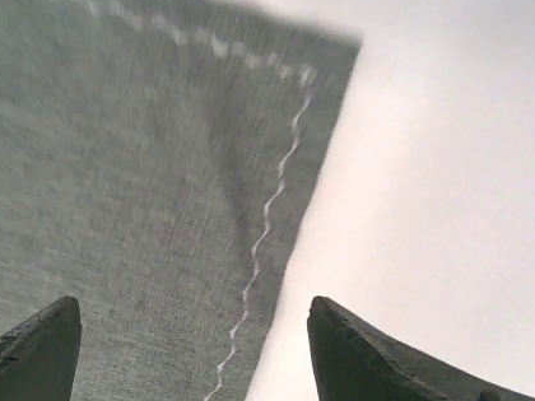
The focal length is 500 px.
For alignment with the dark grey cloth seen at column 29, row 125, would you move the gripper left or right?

Left.

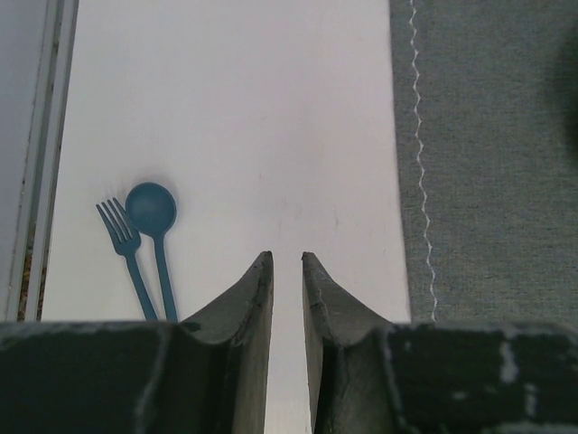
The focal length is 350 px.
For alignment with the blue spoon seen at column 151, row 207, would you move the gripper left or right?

Left.

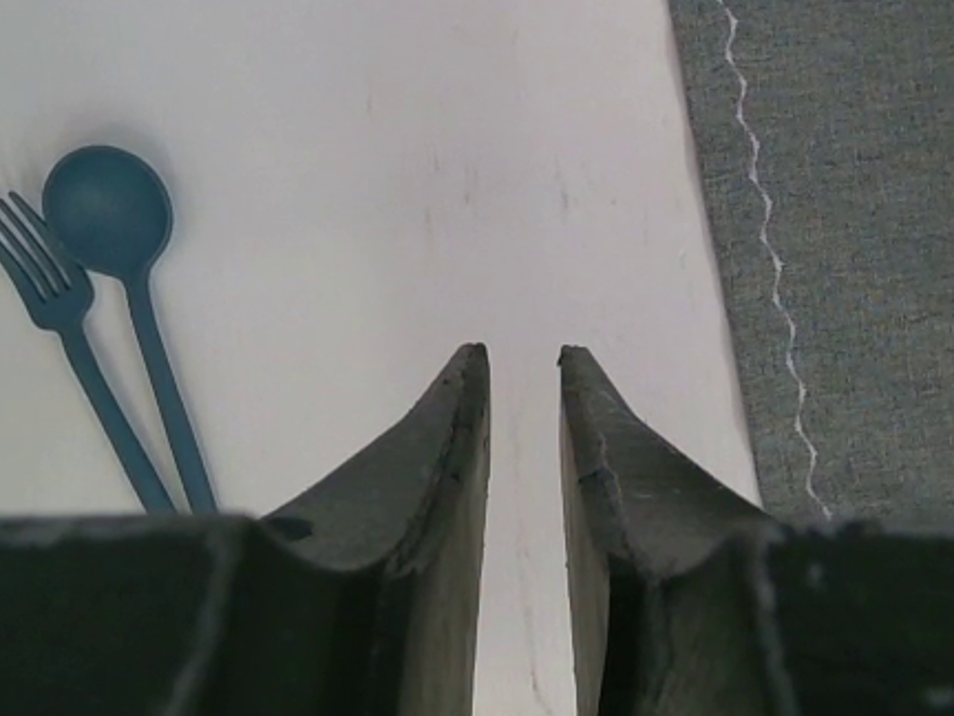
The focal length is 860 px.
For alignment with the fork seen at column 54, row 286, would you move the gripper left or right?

Left.

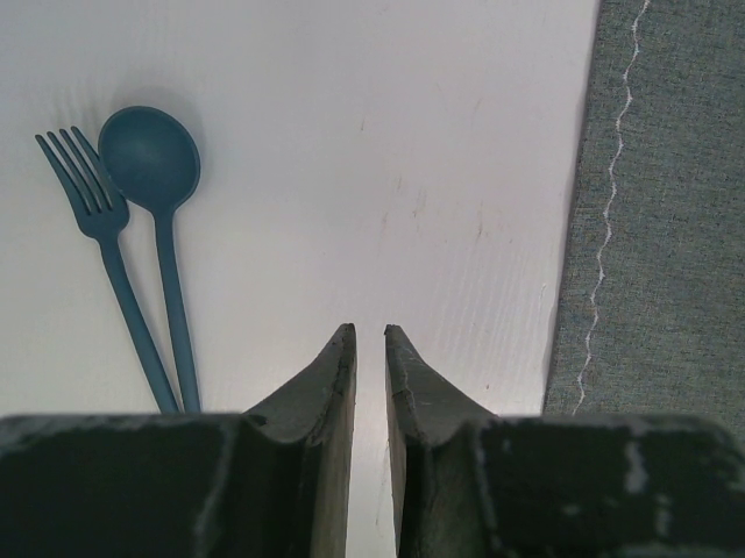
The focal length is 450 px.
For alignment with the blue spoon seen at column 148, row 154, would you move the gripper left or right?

Left.

